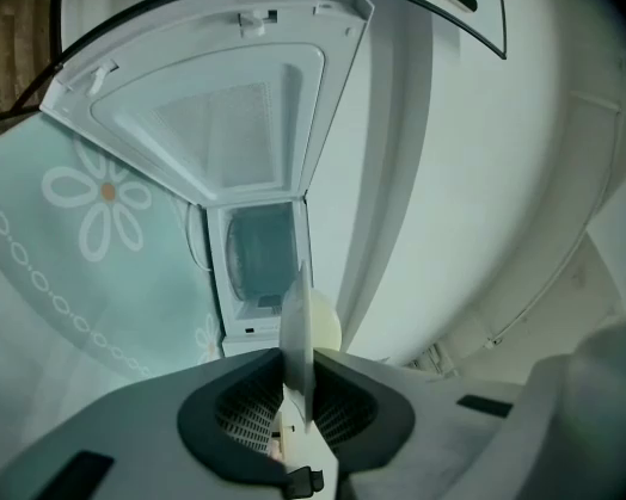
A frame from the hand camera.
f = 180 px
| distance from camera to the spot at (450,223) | 0.858 m |
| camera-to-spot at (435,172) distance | 0.659 m |
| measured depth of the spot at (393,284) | 1.068 m |
